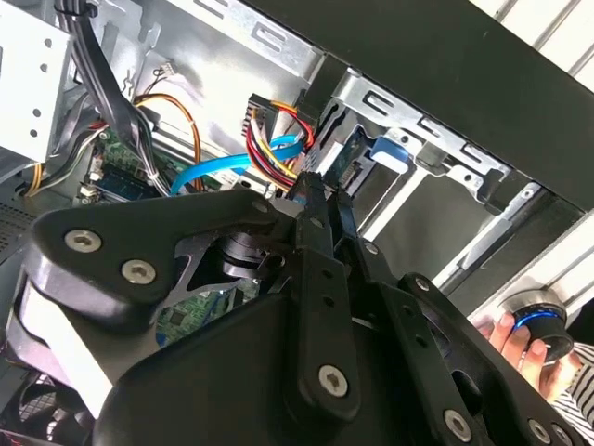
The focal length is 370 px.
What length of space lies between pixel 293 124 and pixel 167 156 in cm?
11.8

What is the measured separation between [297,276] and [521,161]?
11.2cm

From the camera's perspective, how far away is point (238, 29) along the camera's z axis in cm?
12.8

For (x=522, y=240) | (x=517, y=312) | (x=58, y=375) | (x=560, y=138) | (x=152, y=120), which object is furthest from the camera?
(x=517, y=312)

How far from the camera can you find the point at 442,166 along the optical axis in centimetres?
17.0

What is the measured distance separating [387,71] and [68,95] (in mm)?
201

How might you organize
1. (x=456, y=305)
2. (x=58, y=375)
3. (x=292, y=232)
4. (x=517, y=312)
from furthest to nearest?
(x=517, y=312)
(x=456, y=305)
(x=292, y=232)
(x=58, y=375)

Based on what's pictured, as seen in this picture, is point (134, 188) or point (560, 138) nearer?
point (560, 138)

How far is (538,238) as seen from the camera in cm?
16.3

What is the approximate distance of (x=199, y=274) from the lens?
4.06 inches

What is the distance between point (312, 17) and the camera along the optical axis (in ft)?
0.399

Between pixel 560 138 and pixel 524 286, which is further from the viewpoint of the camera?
pixel 524 286

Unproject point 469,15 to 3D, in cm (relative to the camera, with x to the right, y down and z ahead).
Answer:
(5.7, -6.8, 12.0)

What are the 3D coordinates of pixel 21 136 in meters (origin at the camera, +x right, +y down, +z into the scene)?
(-0.119, -0.037, 0.159)

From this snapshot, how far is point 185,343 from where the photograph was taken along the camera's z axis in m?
0.065

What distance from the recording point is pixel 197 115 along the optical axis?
1.030ft

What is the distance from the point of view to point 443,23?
0.121 metres

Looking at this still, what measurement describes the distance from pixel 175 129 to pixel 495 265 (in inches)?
10.39

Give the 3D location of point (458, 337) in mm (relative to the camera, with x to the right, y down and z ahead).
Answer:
(46, 33, 103)

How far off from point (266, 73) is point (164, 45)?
82 mm

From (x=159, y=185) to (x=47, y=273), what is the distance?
208 millimetres

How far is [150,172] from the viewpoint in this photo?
0.250 m

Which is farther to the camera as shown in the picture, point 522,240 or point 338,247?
point 522,240
